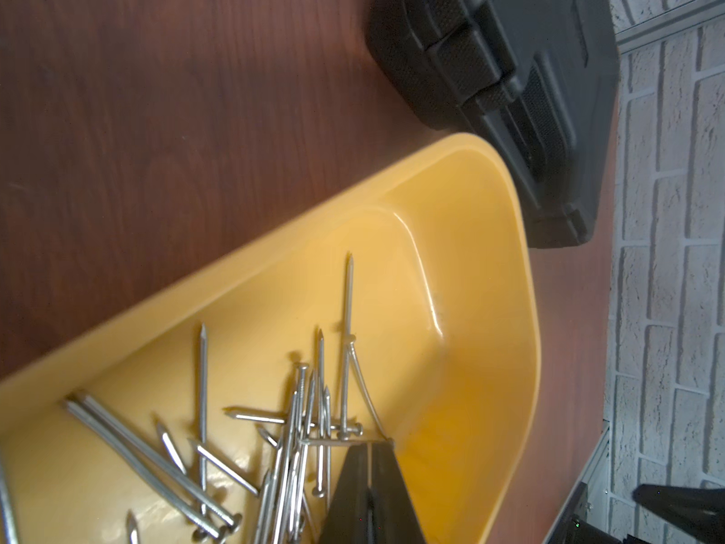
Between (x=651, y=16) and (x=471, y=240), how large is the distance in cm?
69.6

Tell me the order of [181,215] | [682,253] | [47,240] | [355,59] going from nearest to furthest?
[47,240]
[181,215]
[355,59]
[682,253]

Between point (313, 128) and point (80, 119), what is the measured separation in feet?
0.275

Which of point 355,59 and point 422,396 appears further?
point 422,396

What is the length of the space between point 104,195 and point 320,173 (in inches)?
3.26

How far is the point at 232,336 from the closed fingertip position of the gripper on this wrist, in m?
0.070

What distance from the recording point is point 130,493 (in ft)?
0.343

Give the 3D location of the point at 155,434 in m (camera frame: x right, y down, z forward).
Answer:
(-0.074, 0.054, 0.109)

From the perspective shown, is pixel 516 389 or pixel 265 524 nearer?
pixel 265 524

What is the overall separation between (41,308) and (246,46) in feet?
0.371

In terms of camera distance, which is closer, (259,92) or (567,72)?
(259,92)

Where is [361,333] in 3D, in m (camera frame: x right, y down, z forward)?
(0.000, 0.032, 0.170)

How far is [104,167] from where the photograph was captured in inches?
3.97

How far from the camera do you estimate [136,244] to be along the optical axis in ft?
0.348

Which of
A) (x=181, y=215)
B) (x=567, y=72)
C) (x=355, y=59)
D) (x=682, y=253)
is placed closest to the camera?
(x=181, y=215)

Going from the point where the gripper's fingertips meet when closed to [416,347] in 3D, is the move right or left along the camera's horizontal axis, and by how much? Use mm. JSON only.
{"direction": "right", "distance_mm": 34}

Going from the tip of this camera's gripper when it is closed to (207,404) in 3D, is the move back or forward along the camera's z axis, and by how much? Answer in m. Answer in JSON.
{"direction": "forward", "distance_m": 0.026}

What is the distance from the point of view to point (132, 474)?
10.5 centimetres

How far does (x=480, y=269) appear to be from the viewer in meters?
0.176

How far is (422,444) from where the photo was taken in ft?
0.601

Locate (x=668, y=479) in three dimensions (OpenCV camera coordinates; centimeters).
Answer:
(61.5, 38.9, 58.1)

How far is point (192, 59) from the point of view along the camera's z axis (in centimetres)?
11.6

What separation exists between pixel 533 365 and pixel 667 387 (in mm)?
652

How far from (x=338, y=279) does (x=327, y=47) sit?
0.106 meters

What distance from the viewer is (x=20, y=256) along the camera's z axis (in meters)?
0.089

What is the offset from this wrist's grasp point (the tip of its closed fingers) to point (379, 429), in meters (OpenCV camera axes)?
(0.008, 0.036, 0.086)

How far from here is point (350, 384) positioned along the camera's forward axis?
0.166m
